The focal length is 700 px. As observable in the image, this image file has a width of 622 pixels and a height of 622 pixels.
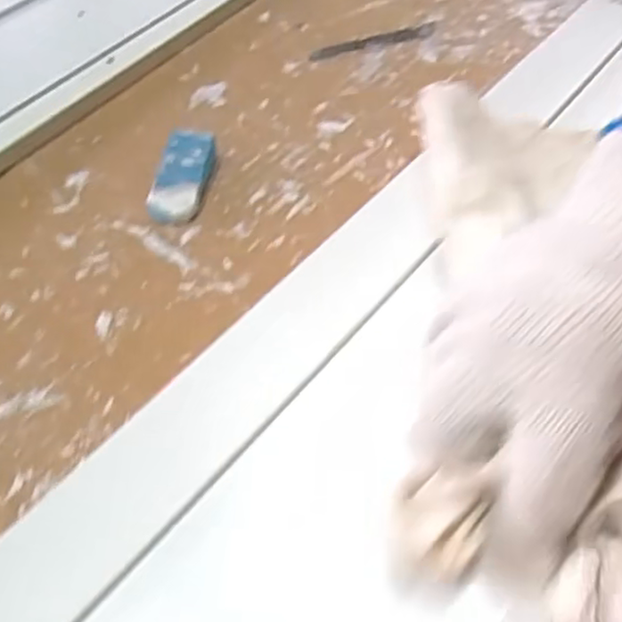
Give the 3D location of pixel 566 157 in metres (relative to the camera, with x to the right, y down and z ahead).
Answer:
(0.130, -0.078, 0.354)

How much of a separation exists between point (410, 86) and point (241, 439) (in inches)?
10.84

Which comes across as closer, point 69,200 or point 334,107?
point 69,200

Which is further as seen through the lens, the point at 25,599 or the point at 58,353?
the point at 58,353

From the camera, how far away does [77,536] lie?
228 millimetres

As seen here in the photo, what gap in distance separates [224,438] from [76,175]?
20.3 cm

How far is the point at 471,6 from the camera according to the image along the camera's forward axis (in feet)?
1.654

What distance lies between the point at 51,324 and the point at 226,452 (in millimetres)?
115

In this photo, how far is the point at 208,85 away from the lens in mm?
440

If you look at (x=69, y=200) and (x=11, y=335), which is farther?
(x=69, y=200)

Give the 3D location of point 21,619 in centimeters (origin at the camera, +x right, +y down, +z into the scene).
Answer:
(-8.7, 9.3, 21.2)

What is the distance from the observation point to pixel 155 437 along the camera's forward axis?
0.820 feet

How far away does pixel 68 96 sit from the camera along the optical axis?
1.388 ft

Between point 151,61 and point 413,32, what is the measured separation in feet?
0.597

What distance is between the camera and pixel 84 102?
1.380ft

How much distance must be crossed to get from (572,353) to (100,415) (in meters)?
0.179

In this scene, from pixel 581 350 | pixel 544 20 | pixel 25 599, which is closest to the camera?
pixel 581 350

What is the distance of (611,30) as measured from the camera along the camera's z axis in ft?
1.465

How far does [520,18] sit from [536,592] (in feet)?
1.349

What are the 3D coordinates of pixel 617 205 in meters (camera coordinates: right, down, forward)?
(0.097, -0.033, 0.221)

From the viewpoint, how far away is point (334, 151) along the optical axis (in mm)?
390

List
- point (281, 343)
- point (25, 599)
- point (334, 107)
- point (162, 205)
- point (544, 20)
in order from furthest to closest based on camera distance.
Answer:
1. point (544, 20)
2. point (334, 107)
3. point (162, 205)
4. point (281, 343)
5. point (25, 599)

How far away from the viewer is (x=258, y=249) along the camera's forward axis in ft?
1.106
